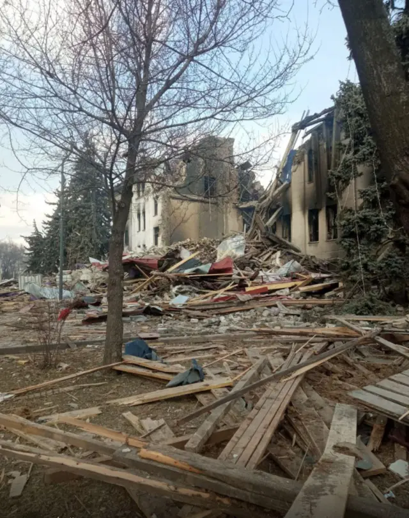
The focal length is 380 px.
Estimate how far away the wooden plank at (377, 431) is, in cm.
379.7
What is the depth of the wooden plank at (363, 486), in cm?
274.6
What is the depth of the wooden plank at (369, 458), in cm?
317.1
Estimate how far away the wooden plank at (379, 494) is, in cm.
277.3
